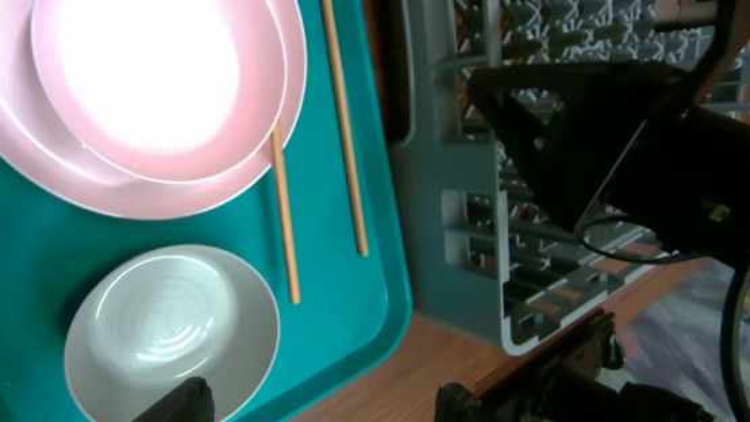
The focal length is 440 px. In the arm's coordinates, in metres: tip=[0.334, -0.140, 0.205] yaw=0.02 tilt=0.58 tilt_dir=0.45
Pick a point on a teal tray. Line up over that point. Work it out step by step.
Teal tray: pixel (4, 254)
Going straight down, the gripper lands at: (164, 244)
Offset right in the image ≈ -0.076 m
Offset up in the image ≈ -0.005 m
Image right, in the arm's axes = (cos(yaw), sin(yaw)) = (cos(0.02), sin(0.02)) = (1.000, 0.020)
Image up, in the arm's axes = (-sin(yaw), cos(yaw)) = (-0.020, 1.000)
Move = offset right × image right + offset up × image up = -0.076 × (1.000, 0.020) + (-0.005) × (-0.020, 1.000) = (-0.076, -0.007) m
New position = tip + move = (0.334, -0.140) + (-0.076, -0.007) = (0.258, -0.147) m
Length of the move = √((-0.076)² + (-0.007)²) = 0.076 m
Lined up before moving (within 0.02 m)? 0.076 ≥ 0.02, so no
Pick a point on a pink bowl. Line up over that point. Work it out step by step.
Pink bowl: pixel (160, 69)
Going straight down, the gripper lands at: (164, 244)
Offset right in the image ≈ 0.011 m
Offset up in the image ≈ 0.095 m
Image right, in the arm's axes = (cos(yaw), sin(yaw)) = (cos(0.02), sin(0.02)) = (1.000, 0.020)
Image up, in the arm's axes = (-sin(yaw), cos(yaw)) = (-0.020, 1.000)
Move = offset right × image right + offset up × image up = 0.011 × (1.000, 0.020) + 0.095 × (-0.020, 1.000) = (0.009, 0.095) m
New position = tip + move = (0.334, -0.140) + (0.009, 0.095) = (0.343, -0.045) m
Length of the move = √(0.009² + 0.095²) = 0.095 m
Lined up before moving (within 0.02 m)? 0.095 ≥ 0.02, so no
